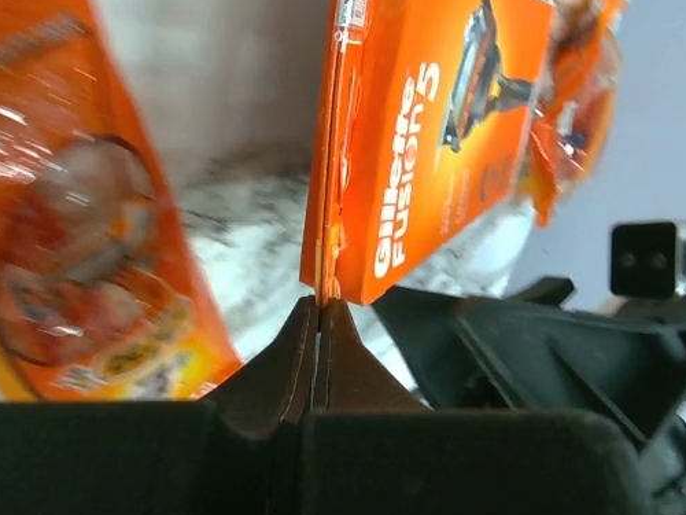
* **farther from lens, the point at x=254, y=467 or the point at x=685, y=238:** The point at x=685, y=238.
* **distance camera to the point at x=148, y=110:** 6.0 inches.
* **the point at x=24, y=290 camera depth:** 4.9 inches.
